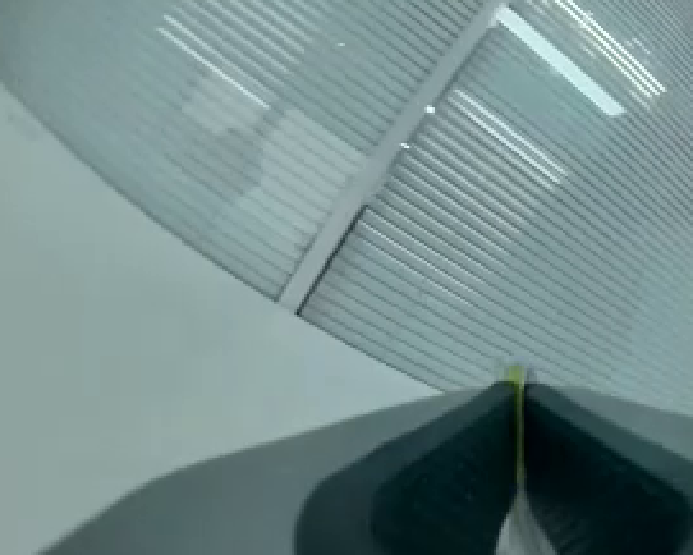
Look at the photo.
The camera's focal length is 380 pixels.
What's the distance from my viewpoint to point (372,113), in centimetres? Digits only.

59.5

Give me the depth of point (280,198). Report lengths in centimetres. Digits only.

61.9

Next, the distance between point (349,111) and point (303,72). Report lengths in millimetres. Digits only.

98

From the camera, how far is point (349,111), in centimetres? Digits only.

59.6

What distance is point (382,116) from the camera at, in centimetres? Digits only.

59.5

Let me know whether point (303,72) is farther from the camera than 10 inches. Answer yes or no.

Yes

